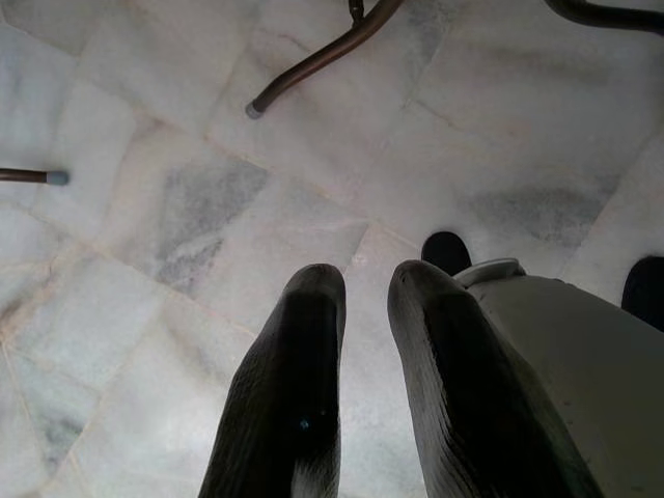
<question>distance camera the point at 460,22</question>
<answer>61.6 centimetres</answer>
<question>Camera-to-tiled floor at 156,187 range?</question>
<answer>69.6 centimetres</answer>
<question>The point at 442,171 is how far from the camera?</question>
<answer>62.2 centimetres</answer>
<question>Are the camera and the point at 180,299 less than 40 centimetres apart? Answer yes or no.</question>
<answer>No</answer>
